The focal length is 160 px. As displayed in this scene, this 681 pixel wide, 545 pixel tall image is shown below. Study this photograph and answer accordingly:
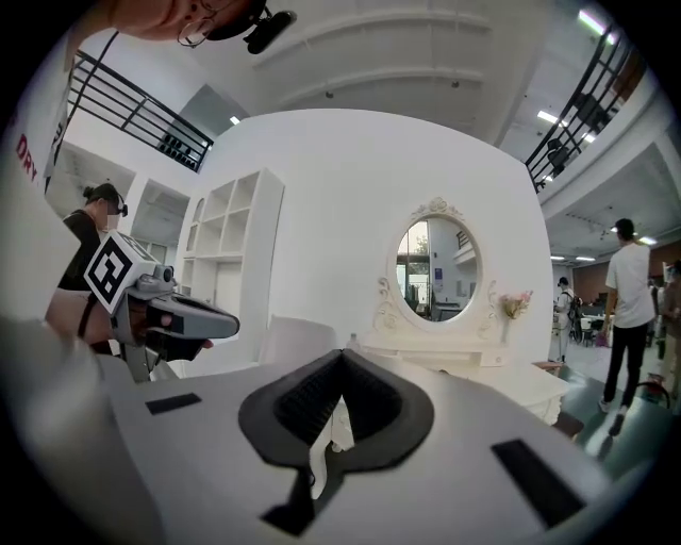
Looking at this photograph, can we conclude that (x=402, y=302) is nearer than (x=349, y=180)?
Yes

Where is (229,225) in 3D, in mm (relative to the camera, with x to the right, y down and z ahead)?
(-852, -347, 1038)

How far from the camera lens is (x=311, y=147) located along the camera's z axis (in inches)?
47.27

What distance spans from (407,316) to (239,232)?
51.05 inches

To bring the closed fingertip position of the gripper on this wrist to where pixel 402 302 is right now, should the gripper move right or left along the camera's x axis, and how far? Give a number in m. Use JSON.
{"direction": "right", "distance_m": 0.315}

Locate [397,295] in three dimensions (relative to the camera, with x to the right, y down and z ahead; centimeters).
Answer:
(28.3, 12.5, 80.2)

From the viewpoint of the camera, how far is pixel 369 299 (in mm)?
891

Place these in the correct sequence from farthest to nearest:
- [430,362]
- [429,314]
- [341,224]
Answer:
[341,224] > [429,314] > [430,362]

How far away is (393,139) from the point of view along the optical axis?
97.4 centimetres

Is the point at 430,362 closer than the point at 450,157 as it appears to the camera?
Yes

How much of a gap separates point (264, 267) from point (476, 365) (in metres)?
1.365

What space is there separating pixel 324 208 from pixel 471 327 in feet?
3.750

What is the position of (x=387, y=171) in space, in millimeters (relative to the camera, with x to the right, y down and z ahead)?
(301, -663, 951)

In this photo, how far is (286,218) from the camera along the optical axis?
3.789 ft

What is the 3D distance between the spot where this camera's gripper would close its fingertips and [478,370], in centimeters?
83.1

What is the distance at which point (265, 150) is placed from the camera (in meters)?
1.406

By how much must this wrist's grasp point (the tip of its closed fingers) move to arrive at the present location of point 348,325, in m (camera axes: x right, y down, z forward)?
(0.041, 0.261, 0.800)

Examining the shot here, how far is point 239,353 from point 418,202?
1.419 metres

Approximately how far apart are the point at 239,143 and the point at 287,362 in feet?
8.917

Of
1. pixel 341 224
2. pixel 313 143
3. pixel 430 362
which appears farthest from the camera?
pixel 313 143

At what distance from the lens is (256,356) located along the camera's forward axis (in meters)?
0.944

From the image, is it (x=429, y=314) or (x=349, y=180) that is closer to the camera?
(x=429, y=314)

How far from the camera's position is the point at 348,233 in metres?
0.982

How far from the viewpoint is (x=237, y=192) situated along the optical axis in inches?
42.00

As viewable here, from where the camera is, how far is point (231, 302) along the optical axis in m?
1.208

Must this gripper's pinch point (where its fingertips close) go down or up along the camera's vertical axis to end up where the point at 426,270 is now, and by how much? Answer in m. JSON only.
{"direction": "up", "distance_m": 0.055}

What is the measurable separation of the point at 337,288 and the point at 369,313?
23.7cm
